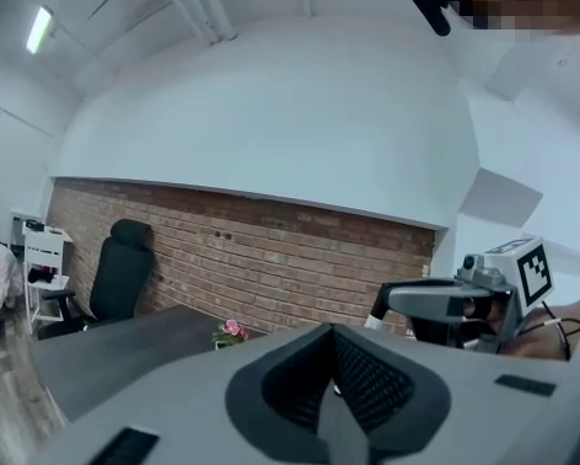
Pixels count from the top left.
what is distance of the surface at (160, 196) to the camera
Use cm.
~119.5 centimeters

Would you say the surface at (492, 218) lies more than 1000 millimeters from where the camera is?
no

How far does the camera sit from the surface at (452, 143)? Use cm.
~60.6 centimeters

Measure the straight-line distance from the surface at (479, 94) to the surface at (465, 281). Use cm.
~97.0 centimeters

